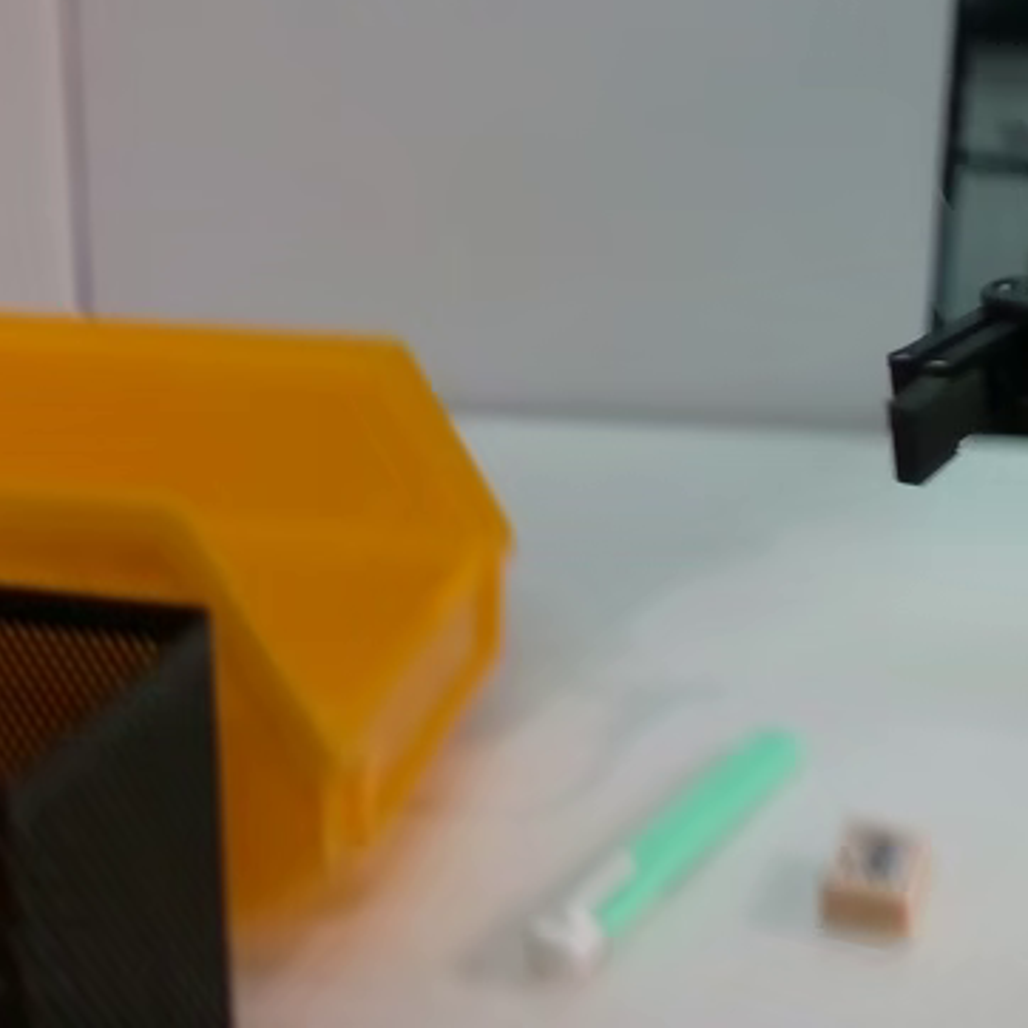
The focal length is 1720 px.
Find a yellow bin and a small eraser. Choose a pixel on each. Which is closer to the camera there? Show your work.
Yellow bin: pixel (271, 481), depth: about 51.5 cm
Small eraser: pixel (870, 887), depth: about 42.7 cm
Compare the depths: 42.7 < 51.5
Closer to the camera: small eraser
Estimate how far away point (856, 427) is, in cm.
82.5
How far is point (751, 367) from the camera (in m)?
0.820
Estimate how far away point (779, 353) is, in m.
0.817
